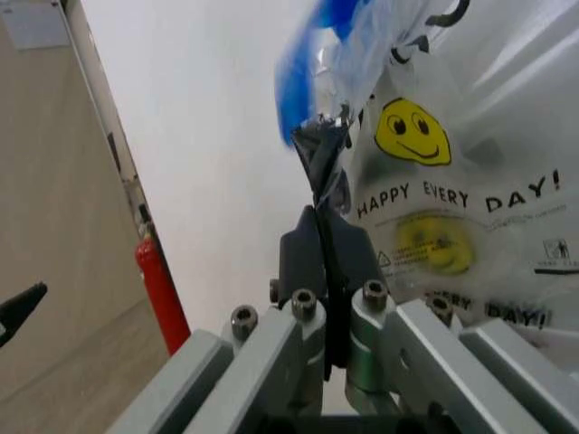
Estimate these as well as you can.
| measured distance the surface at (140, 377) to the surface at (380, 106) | 130 centimeters |
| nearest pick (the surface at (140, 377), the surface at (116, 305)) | The surface at (140, 377) |
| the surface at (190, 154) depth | 68 centimeters |
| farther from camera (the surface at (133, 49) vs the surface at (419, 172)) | The surface at (133, 49) |
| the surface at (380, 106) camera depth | 37 centimeters |
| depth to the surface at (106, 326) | 197 centimeters |
